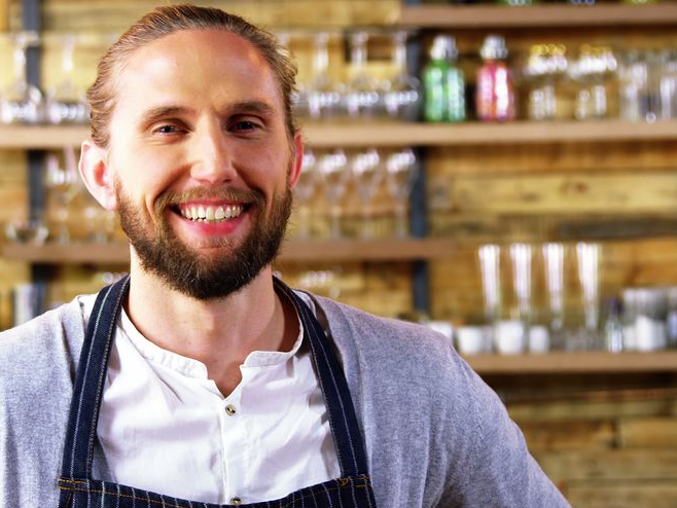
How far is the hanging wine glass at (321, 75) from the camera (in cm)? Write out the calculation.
Edges: (320, 32), (320, 119)
Physical size ≈ 23.6 cm
Size in pixels = 119 - 32 = 87 px
Focal length ≈ 1450 px
Depth = focal length × physical size / size in pixels = 1450 × 23.6 / 87 = 393.3 cm
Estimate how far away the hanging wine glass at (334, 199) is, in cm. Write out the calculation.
Edges: (333, 151), (333, 237)
Physical size ≈ 23.7 cm
Size in pixels = 237 - 151 = 86 px
Depth = focal length × physical size / size in pixels = 1450 × 23.7 / 86 = 399.6 cm
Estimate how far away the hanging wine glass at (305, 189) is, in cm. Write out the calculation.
Edges: (308, 150), (301, 238)
Physical size ≈ 24.2 cm
Size in pixels = √((308 - 301)² + (238 - 150)²) = 88 px
Depth = focal length × physical size / size in pixels = 1450 × 24.2 / 88 = 398.8 cm
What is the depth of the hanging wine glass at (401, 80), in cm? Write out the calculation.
Edges: (402, 30), (402, 120)
Physical size ≈ 24.5 cm
Size in pixels = 120 - 30 = 90 px
Depth = focal length × physical size / size in pixels = 1450 × 24.5 / 90 = 394.7 cm
